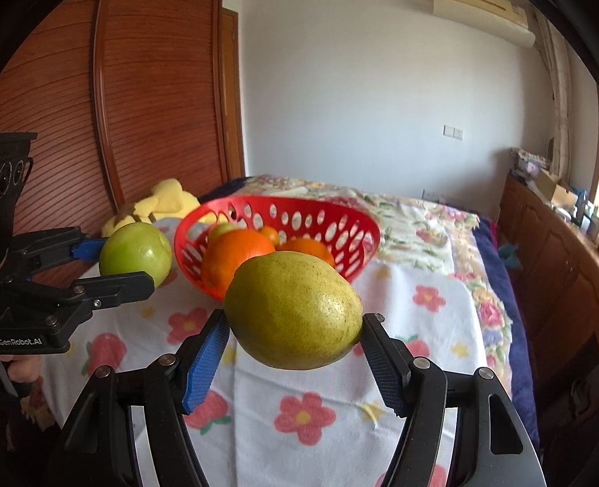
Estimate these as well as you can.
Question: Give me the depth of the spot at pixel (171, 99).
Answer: About 32.3 in.

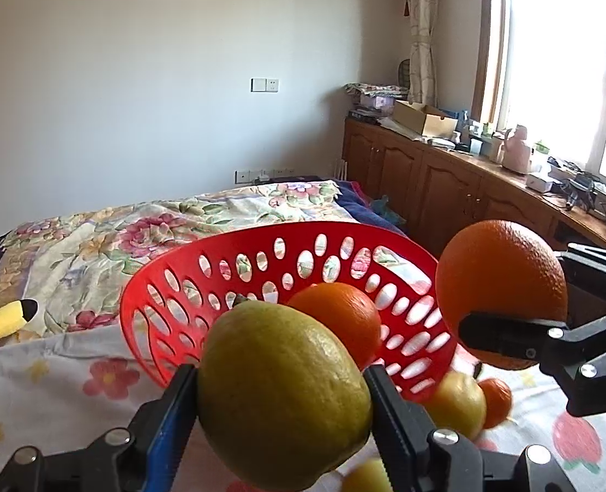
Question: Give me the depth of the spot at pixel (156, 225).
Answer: About 42.2 in.

